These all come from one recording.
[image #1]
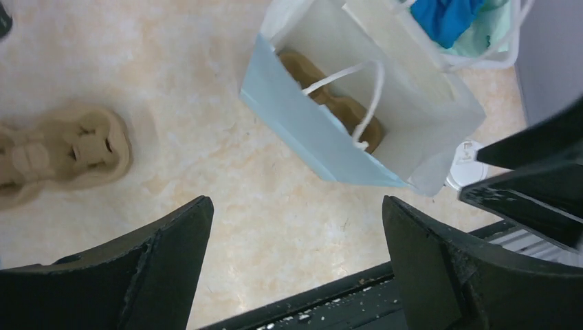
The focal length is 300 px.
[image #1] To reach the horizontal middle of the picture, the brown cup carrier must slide right.
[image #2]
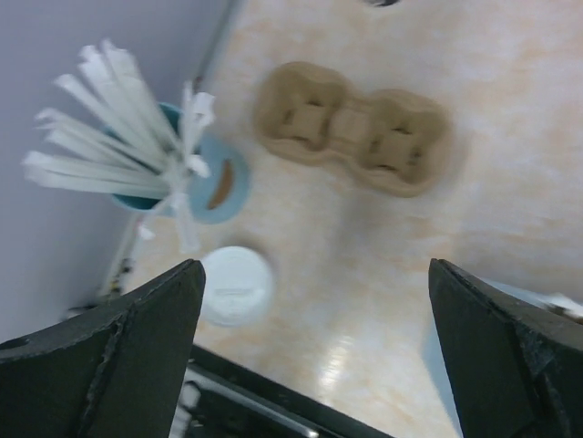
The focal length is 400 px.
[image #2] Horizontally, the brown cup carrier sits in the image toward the right.
